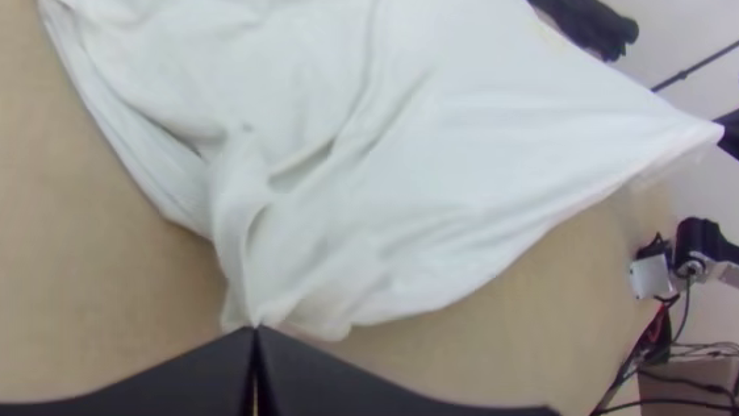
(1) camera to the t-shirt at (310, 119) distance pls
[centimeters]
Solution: 32.6 cm
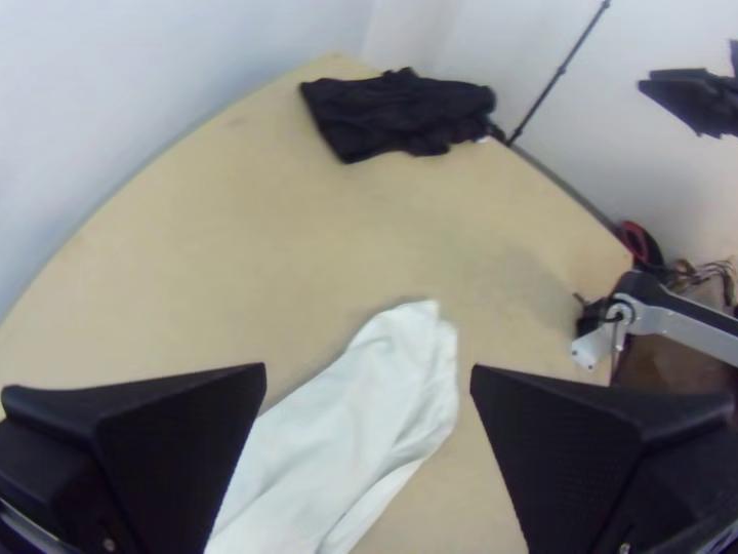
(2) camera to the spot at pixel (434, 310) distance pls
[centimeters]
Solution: 41.6 cm
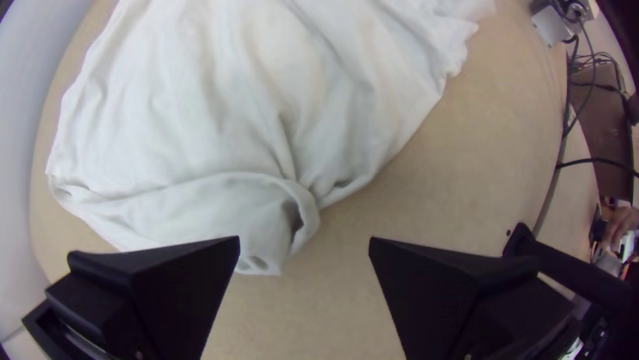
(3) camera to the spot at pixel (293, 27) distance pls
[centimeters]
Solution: 16.1 cm
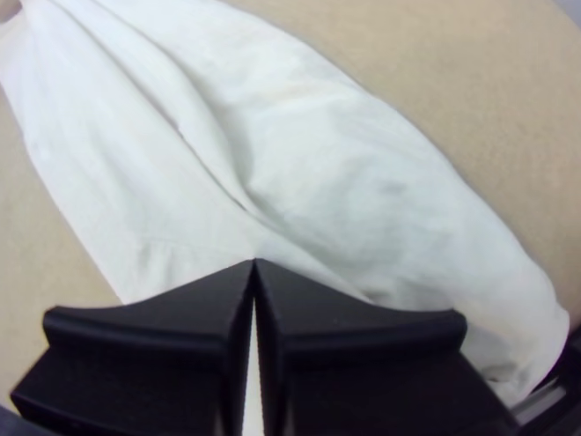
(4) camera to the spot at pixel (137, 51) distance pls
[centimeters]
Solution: 15.4 cm
